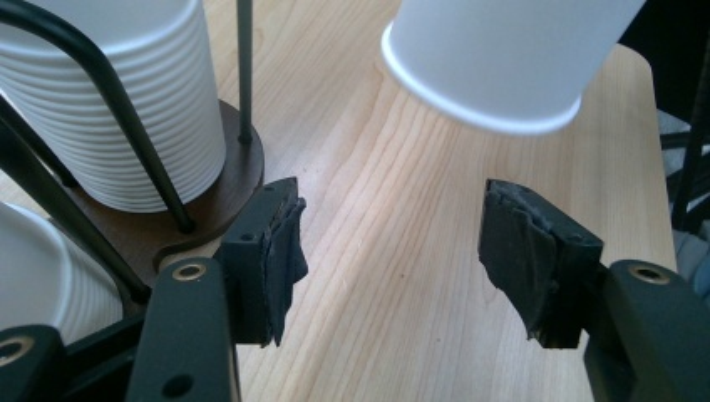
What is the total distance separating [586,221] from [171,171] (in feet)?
0.866

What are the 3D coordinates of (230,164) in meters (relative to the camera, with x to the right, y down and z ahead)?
(-0.071, -0.020, 0.208)

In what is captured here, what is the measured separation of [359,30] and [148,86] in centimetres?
23.1

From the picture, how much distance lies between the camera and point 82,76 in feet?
0.370

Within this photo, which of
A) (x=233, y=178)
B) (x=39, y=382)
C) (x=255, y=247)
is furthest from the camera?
(x=233, y=178)

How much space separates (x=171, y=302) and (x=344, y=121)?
212 millimetres

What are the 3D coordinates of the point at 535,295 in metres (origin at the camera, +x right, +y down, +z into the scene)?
(0.041, 0.022, 0.081)

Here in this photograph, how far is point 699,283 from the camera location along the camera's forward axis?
24.9 cm

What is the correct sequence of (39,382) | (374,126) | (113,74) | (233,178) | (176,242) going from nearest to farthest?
1. (39,382)
2. (113,74)
3. (176,242)
4. (233,178)
5. (374,126)

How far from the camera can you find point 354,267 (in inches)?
7.97

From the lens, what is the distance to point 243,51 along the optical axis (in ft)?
0.538

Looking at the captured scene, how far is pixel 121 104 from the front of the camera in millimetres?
107

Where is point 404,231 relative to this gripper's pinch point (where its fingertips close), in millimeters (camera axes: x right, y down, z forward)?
(20, 13, 108)

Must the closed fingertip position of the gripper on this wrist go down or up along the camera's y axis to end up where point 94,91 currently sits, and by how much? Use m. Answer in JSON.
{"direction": "up", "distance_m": 0.043}

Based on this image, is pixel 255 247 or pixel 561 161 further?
pixel 561 161

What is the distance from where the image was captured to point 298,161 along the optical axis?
0.232m

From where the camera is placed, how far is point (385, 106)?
274 millimetres

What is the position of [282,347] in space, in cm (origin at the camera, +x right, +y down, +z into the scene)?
(-3.4, 7.1, 17.4)

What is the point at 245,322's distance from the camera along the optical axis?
0.245ft

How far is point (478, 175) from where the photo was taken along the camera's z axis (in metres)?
0.256

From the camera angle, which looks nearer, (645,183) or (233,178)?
(233,178)

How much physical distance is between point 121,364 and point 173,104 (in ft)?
0.348

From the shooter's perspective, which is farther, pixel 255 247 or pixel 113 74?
pixel 113 74

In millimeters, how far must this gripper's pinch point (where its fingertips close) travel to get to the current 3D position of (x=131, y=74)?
97

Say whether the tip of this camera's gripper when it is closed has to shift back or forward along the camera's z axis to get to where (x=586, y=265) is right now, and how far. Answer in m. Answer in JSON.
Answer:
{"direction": "back", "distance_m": 0.040}

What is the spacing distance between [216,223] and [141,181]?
4.1 cm

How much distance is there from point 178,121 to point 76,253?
6.1 centimetres
